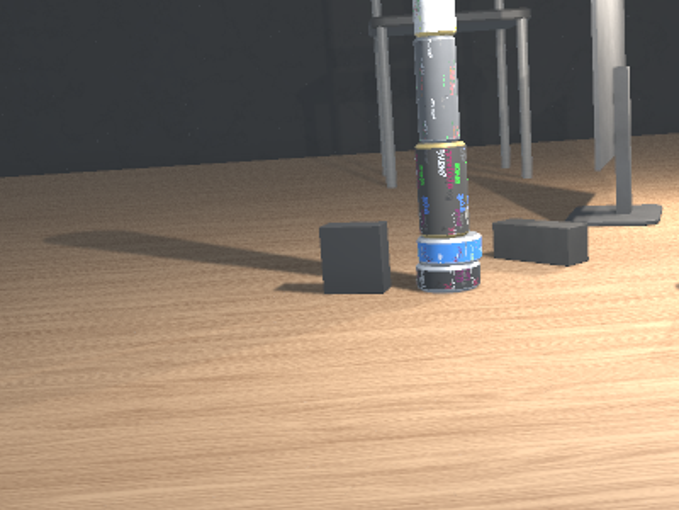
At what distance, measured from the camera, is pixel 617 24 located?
178.4 centimetres

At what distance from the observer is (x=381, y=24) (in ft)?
8.29

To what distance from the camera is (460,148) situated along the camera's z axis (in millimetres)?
1201

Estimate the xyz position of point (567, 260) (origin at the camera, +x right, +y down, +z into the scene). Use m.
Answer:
(0.325, 0.008, 1.323)

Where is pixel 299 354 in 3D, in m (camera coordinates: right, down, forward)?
(-0.041, 0.103, 0.980)

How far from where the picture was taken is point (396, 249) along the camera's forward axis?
1.59 m

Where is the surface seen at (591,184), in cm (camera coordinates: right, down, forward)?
(63.6, -17.8, 234.2)

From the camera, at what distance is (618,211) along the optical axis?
172.7 cm

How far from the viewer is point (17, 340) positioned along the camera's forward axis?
1.14m

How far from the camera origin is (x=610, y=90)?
1634 millimetres

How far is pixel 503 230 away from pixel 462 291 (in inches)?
8.95

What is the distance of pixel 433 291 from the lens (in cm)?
121.9

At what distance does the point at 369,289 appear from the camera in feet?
4.09
